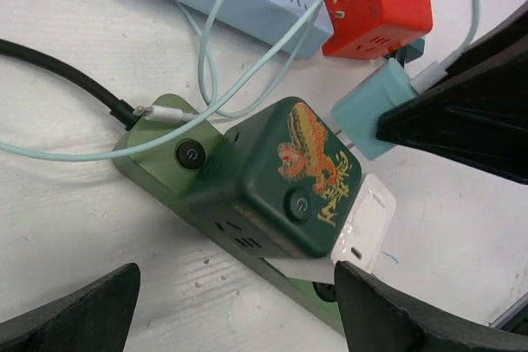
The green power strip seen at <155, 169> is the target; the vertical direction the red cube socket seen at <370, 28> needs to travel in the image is down.
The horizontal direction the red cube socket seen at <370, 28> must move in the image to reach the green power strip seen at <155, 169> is left.
